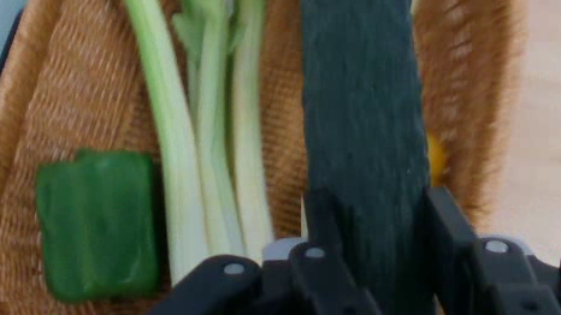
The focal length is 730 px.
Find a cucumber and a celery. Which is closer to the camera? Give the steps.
Cucumber: pixel (356, 76), depth ≈ 19.1 cm
Celery: pixel (205, 100), depth ≈ 39.3 cm
Depths: 19.1 < 39.3
Closer: cucumber
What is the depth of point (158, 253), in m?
0.381
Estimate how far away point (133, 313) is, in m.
0.424
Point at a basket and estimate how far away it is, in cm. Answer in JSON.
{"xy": [55, 88], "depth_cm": 42.6}
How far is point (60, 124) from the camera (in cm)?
43.0
